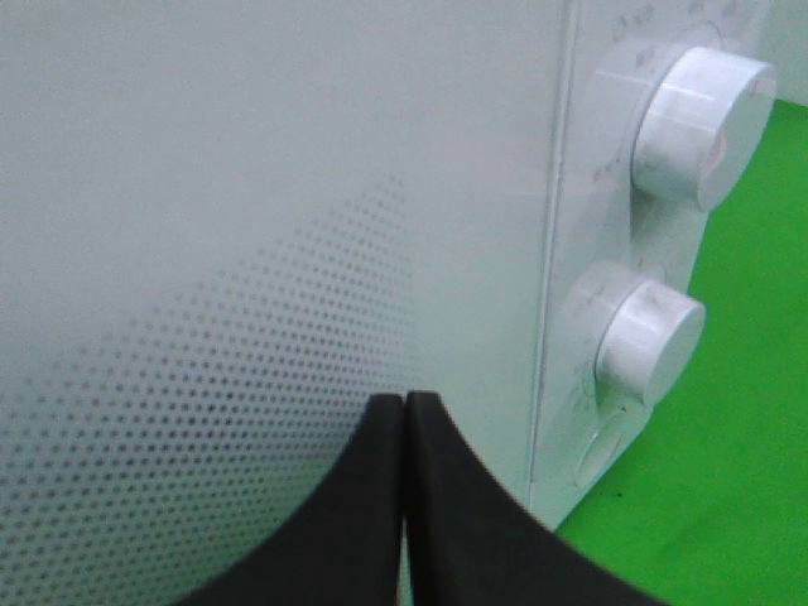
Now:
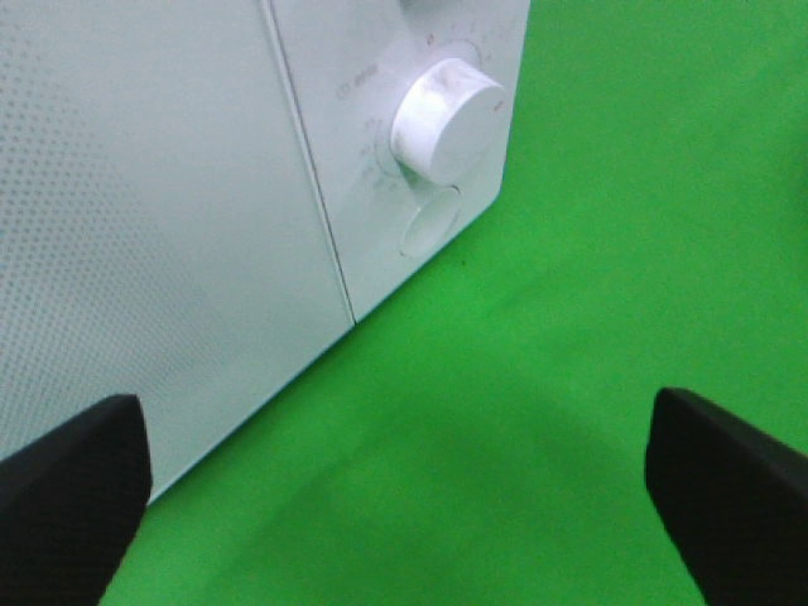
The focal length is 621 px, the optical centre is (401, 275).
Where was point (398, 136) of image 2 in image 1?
[607, 356]
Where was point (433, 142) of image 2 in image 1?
[651, 361]
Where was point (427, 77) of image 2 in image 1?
[635, 298]
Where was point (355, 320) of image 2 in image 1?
hidden
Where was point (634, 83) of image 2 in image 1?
[749, 310]
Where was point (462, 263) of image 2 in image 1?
[616, 495]
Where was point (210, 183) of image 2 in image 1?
[469, 400]
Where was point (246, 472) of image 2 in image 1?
out of view
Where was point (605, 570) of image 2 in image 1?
out of view
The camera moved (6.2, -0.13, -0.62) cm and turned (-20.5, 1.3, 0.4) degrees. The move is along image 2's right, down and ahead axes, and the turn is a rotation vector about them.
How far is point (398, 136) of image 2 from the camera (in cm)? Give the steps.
In image 1: (607, 356)
Lens distortion: small
Corrected for the turn = (607, 356) rotated by (20.5, -1.3, -0.4) degrees = (595, 130)
Disparity in x = 595 − 398 = 197 px
Pixels from centre = 595 − 401 = 194 px
Depth = (focal length × move right − pixels from centre × move ahead) / disparity = (621 × 6.2 − 194 × (-0.62)) / 197 = (3850.2 − (-120.28)) / 197 = 3970.48 / 197 = 20.2 cm
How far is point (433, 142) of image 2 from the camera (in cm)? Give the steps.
In image 1: (651, 361)
Lens distortion: small
Corrected for the turn = (651, 361) rotated by (20.5, -1.3, -0.4) degrees = (638, 134)
Disparity in x = 638 − 433 = 205 px
Pixels from centre = 638 − 401 = 237 px
Depth = (focal length × move right − pixels from centre × move ahead) / disparity = (621 × 6.2 − 237 × (-0.62)) / 205 = (3850.2 − (-146.94)) / 205 = 3997.14 / 205 = 19.5 cm
